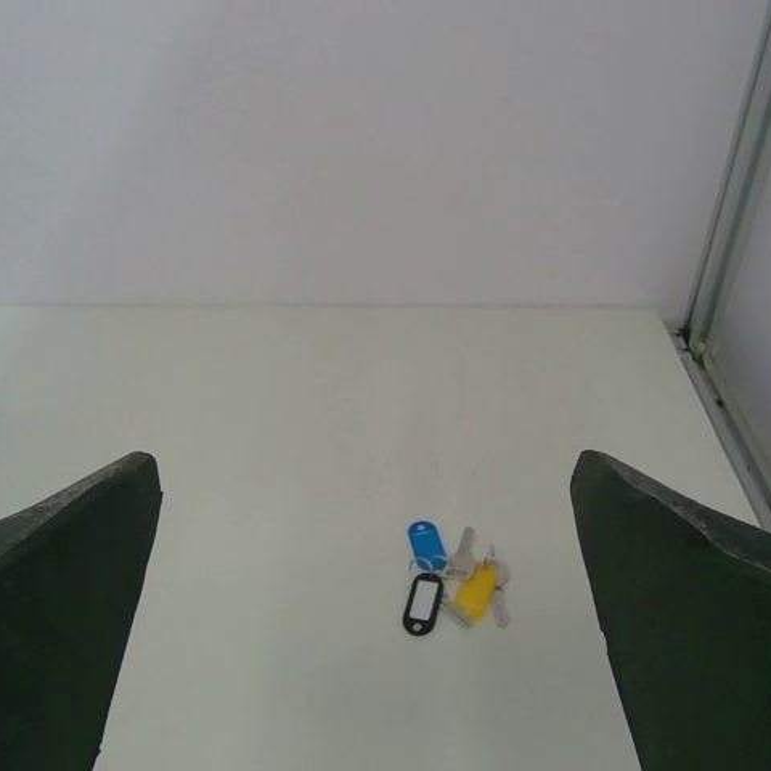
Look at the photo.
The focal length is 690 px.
* **gripper advance to level with the yellow key (mm):** 110
* **the yellow key left/right of gripper:** right
